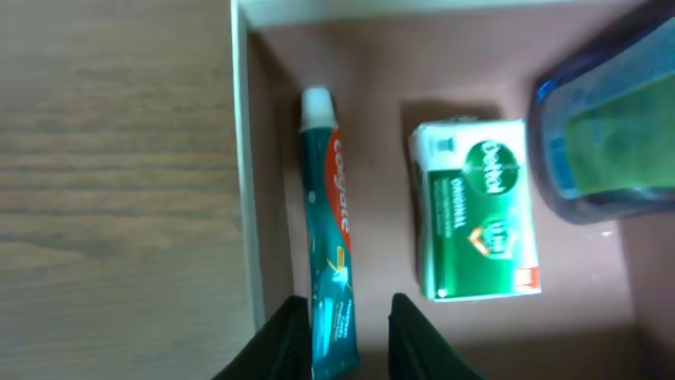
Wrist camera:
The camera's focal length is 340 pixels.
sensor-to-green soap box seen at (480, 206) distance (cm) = 16
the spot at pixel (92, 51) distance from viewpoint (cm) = 20
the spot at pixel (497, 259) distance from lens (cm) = 16
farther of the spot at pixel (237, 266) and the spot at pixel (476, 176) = spot at pixel (237, 266)
